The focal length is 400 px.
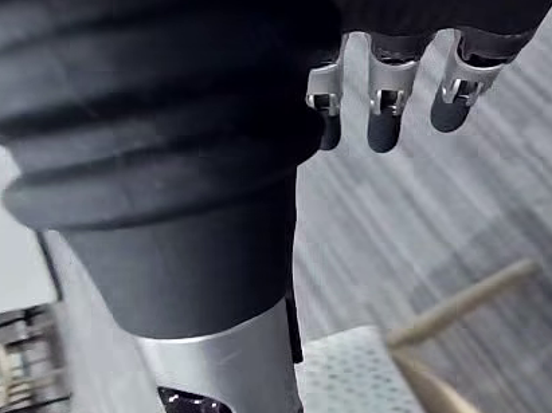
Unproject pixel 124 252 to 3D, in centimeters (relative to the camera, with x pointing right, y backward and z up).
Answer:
(-2.0, -5.8, -0.6)

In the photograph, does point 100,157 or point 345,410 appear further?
point 345,410

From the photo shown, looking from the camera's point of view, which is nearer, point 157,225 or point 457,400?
point 157,225

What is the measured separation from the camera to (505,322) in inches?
25.59

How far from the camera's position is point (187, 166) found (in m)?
0.05

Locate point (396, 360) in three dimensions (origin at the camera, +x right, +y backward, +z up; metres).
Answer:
(0.107, -0.344, -0.136)

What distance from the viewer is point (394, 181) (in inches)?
32.21

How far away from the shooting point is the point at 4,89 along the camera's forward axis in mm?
50

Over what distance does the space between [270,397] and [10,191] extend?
0.174 feet

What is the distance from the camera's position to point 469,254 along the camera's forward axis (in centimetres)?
69.7

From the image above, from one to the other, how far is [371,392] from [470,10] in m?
0.28

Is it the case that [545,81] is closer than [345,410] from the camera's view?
No

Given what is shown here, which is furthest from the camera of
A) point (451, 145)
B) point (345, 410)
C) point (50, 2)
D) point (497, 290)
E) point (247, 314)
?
point (451, 145)

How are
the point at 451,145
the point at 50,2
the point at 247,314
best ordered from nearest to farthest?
the point at 50,2 < the point at 247,314 < the point at 451,145

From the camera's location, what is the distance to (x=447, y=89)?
0.16 m

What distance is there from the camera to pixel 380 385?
311mm

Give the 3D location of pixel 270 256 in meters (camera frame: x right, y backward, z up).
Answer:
(-0.001, -0.064, -0.008)

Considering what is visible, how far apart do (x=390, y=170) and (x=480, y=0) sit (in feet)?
2.48

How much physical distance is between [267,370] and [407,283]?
0.79 metres

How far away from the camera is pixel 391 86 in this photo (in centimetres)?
17.0

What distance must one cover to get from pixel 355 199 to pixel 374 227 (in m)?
0.08

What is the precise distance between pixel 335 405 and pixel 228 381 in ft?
0.82

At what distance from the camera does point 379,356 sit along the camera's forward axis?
13.01 inches
